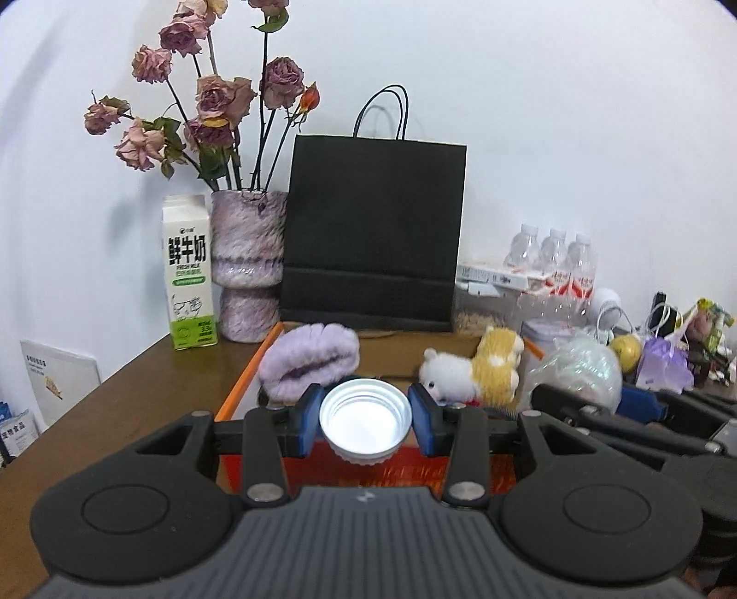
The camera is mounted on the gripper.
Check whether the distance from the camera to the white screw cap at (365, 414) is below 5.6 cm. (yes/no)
No.

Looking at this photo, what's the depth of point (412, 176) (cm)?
45.8

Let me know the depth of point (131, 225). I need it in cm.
59.1

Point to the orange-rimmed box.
(247, 379)

